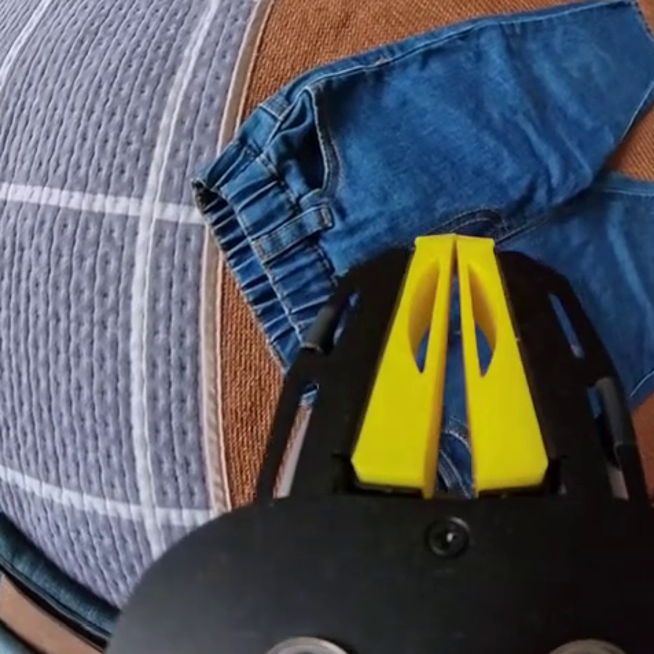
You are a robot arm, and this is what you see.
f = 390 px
**Question:** Let me know whether the spot at (639,116) is farther from the camera than 15cm. (Y/N)
**Answer:** Y

**Question:** Give the depth of the spot at (437,125) relative to the camera.
**Answer:** About 28.6cm from the camera.

**Question:** Can you tell how far the spot at (307,147) is from the camera?
**Answer:** 27.1cm, roughly.

**Question:** Depth-wise, which is further back, the spot at (155,298) or the spot at (645,414)?
**Answer:** It would be the spot at (645,414).

**Question:** Estimate depth: the spot at (520,41).
**Answer:** Somewhere near 30.8cm.

